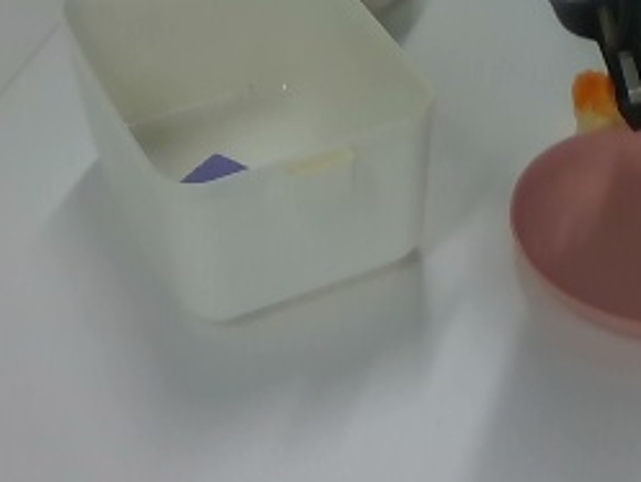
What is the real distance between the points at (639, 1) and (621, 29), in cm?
2.3
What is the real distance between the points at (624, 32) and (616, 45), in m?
0.01
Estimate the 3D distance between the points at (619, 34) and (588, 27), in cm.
2.0
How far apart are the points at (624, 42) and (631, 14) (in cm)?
2.5
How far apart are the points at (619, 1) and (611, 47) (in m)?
0.04
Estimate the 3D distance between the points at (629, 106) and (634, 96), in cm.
0.7
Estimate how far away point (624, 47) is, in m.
0.99
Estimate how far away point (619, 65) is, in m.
1.00
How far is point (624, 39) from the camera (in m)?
0.98
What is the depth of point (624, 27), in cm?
97.6
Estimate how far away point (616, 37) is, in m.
0.98
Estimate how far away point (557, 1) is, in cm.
97.2
